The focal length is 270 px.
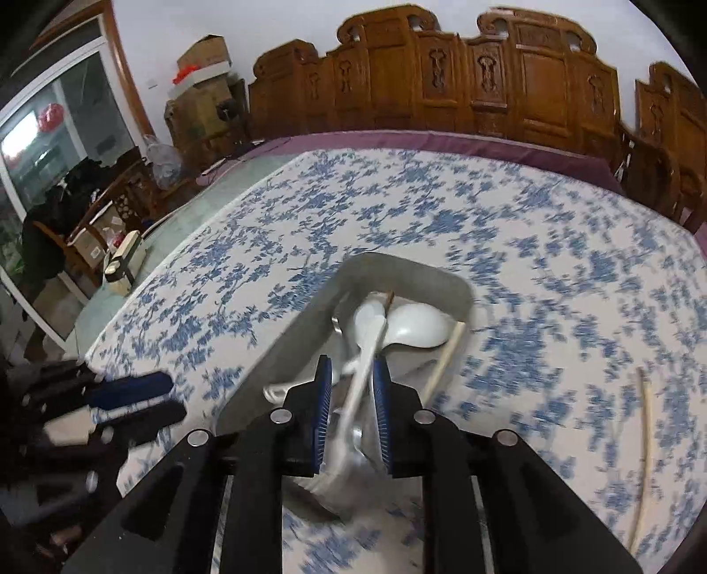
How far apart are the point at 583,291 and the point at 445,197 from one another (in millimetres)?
254

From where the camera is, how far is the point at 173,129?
1.336 m

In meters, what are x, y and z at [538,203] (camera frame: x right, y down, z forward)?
(0.299, -0.151, 0.341)

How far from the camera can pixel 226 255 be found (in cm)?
41.4

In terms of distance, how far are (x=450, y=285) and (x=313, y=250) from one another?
0.206 meters

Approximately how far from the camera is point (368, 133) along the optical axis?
109.5 cm

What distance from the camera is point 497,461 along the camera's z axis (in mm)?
57

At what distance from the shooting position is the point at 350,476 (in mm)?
168

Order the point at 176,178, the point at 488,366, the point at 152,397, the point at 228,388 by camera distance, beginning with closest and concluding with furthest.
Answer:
the point at 152,397 < the point at 488,366 < the point at 228,388 < the point at 176,178

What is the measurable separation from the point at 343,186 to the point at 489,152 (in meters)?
0.648

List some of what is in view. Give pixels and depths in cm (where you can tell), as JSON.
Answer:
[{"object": "glass door", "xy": [53, 146]}, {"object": "tray", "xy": [283, 349], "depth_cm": 21.3}]

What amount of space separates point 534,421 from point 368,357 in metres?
0.150

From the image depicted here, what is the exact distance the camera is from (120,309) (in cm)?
40.1

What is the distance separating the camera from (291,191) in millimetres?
525

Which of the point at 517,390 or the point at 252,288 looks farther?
the point at 252,288

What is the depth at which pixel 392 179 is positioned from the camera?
468 mm

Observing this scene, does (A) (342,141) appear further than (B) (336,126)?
No

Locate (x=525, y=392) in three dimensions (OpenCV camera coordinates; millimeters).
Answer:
(143, 78, 182)
